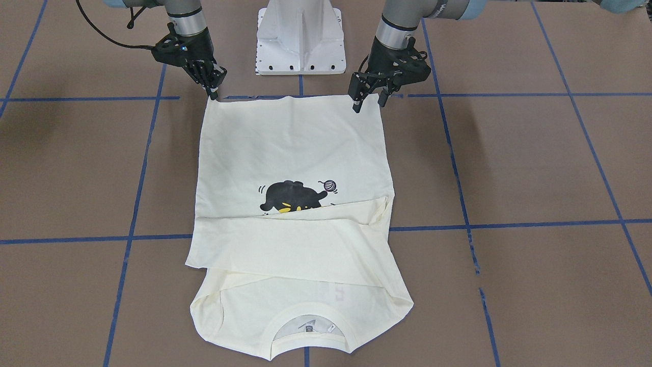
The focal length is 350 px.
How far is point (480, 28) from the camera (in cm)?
114.5
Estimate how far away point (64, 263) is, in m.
0.78
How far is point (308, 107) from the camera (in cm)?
97.6
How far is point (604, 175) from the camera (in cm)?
93.8
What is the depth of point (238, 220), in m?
0.82
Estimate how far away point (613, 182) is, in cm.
92.8
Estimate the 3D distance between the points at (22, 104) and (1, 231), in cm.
36.0
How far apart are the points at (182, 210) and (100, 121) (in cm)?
34.9
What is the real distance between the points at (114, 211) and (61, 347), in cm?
29.5
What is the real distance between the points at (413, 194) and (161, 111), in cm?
70.6
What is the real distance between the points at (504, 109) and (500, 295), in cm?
53.3
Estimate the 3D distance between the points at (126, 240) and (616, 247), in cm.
116.1
